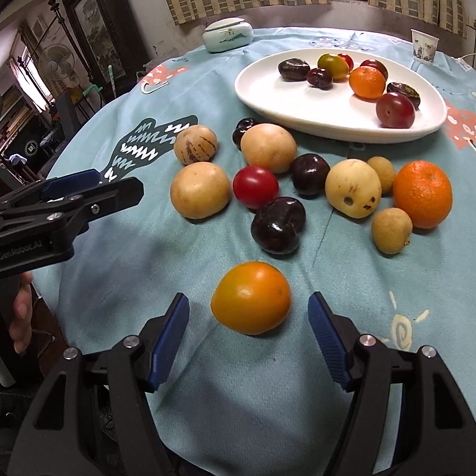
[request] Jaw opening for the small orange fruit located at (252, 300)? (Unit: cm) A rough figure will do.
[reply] Around 4 centimetres.
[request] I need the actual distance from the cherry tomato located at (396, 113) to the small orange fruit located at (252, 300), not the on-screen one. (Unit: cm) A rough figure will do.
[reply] Around 20 centimetres.
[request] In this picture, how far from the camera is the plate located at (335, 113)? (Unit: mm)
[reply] Around 198 millimetres.
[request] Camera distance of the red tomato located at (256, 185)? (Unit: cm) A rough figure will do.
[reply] Around 15 centimetres.
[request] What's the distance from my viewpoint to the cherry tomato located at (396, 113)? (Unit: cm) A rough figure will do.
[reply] Around 15 centimetres.
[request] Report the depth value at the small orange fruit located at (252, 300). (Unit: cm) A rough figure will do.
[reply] Around 10 centimetres.
